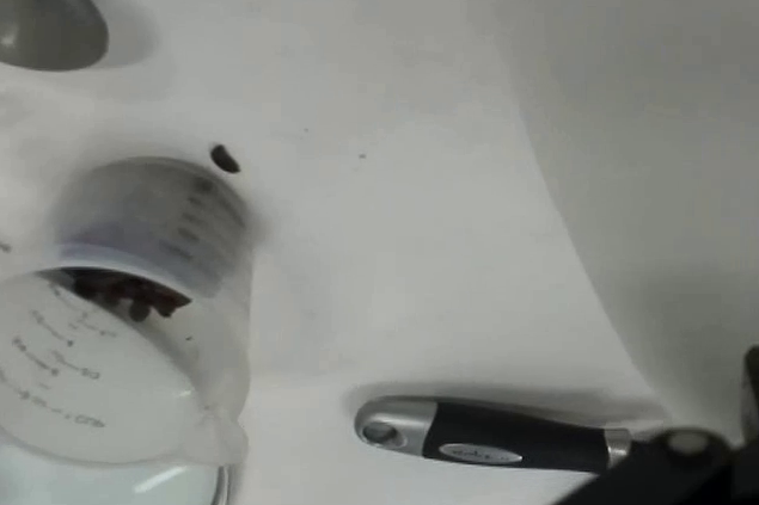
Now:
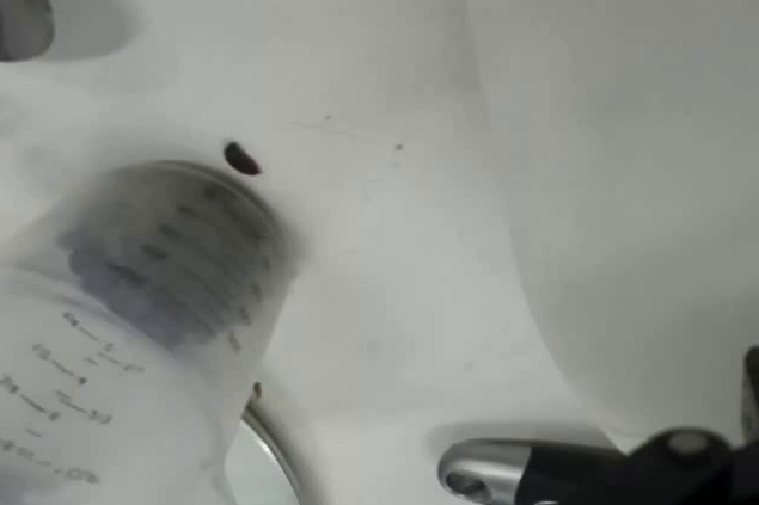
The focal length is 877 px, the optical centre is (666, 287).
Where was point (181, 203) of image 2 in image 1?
[188, 194]
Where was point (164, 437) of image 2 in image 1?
[196, 382]
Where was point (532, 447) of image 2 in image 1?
[438, 402]
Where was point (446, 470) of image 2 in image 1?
[363, 422]
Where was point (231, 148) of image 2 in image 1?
[217, 150]
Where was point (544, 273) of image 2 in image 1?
[466, 259]
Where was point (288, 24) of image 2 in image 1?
[287, 56]
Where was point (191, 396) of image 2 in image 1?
[226, 348]
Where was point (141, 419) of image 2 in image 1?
[180, 367]
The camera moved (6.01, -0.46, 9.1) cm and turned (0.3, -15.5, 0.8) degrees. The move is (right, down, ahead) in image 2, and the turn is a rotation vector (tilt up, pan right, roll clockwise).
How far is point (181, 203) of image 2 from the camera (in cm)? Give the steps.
Match in image 1: (188, 194)
Lens distortion: small
Without the rotation = (188, 194) rotated by (-0.3, 15.5, -0.8) degrees = (461, 212)
Shift in x = 461 − 181 = 280 px
Pixels from centre = 461 − 666 = -205 px
Depth = (focal length × move right − pixels from centre × move ahead) ÷ shift = (877 × 6.01 − (-205) × 9.1) ÷ 280 = (5270.77 − (-1865.5)) ÷ 280 = 7136.27 ÷ 280 = 25.5 cm
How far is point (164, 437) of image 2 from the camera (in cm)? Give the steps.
Match in image 1: (196, 382)
Lens distortion: small
Without the rotation = (196, 382) rotated by (-0.3, 15.5, -0.8) degrees = (470, 382)
Shift in x = 470 − 164 = 306 px
Pixels from centre = 470 − 666 = -196 px
Depth = (focal length × move right − pixels from centre × move ahead) ÷ shift = (877 × 6.01 − (-196) × 9.1) ÷ 306 = (5270.77 − (-1783.6)) ÷ 306 = 7054.37 ÷ 306 = 23.1 cm
